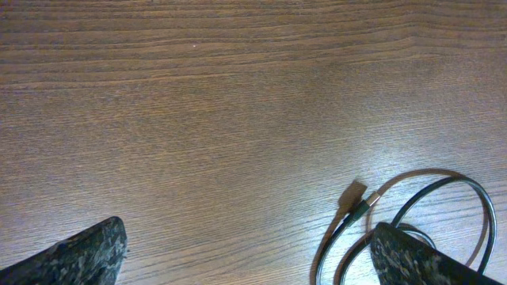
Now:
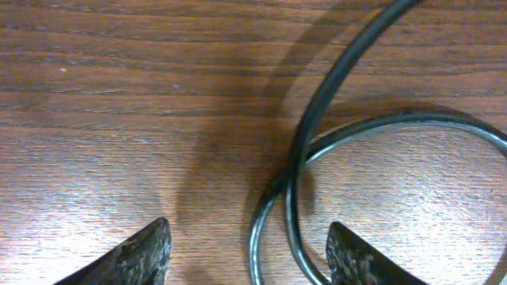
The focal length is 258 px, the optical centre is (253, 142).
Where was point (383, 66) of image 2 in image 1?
[339, 33]
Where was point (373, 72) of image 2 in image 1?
[335, 36]
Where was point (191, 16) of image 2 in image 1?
[248, 16]
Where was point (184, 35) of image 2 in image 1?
[246, 25]
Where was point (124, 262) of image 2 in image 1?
on the gripper
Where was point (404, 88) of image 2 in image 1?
[350, 42]
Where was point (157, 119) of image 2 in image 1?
[234, 69]
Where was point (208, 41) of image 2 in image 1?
[257, 27]
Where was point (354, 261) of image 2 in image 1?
on the gripper
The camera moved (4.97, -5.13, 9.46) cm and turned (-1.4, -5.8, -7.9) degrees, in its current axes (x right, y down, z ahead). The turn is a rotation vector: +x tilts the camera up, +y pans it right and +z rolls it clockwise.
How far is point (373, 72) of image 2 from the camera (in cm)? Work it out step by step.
Same point in image 1: (335, 36)
Lens distortion: small
Without the rotation = (335, 36) rotated by (1.4, 5.8, 7.9) degrees = (381, 39)
Parallax in y = 39 - 72 = -33 px
Pixels from centre = 39 - 142 = -103 px
Depth = (focal length × move down - pixels from centre × move ahead) / parallax = (258 × (-5.13) - (-103) × 9.46) / (-33) = (-1323.54 - (-974.38)) / (-33) = -349.16 / (-33) = 10.6 cm
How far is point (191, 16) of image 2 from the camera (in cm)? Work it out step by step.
Same point in image 1: (248, 16)
Lens distortion: small
Without the rotation = (248, 16) rotated by (1.4, 5.8, 7.9) degrees = (292, 10)
Parallax in x = 292 - 191 = 101 px
Pixels from centre = 292 - 253 = 39 px
Depth = (focal length × move right - pixels from centre × move ahead) / parallax = (258 × 4.97 - 39 × 9.46) / 101 = (1282.26 - 368.94) / 101 = 913.32 / 101 = 9.0 cm
